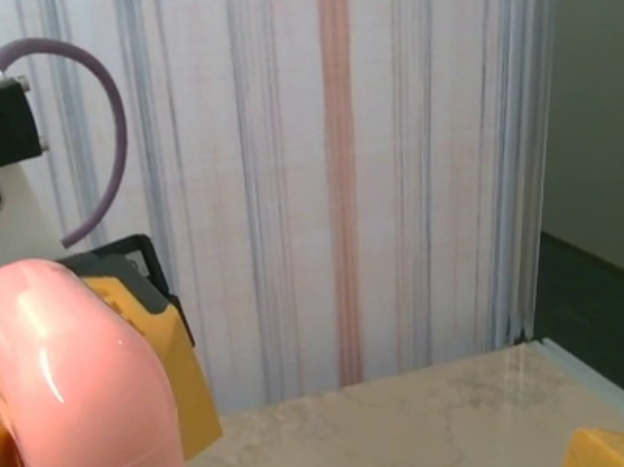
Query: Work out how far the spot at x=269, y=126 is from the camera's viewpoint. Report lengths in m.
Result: 0.716
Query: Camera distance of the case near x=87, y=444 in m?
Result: 0.079
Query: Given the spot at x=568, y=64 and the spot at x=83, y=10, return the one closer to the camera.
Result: spot at x=83, y=10
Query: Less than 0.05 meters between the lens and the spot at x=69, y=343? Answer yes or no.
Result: No.
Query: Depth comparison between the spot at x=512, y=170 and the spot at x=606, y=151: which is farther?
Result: spot at x=606, y=151
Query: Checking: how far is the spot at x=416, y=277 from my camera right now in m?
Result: 0.840
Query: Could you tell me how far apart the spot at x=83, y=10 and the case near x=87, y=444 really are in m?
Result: 0.633
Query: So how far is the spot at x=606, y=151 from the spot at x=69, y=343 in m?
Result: 3.161
